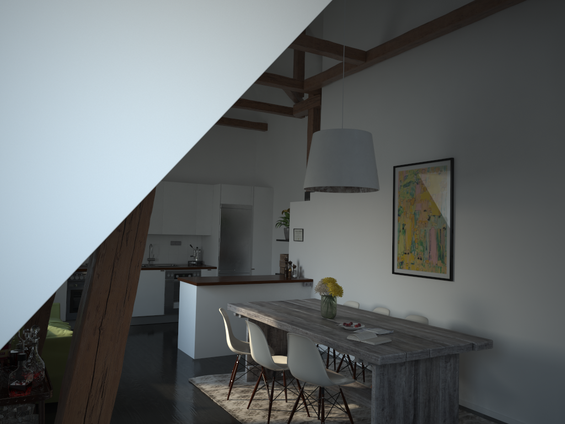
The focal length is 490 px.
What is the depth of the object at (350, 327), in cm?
399.1
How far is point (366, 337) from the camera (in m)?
3.537
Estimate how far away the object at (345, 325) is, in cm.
395.8
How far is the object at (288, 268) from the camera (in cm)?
694.2
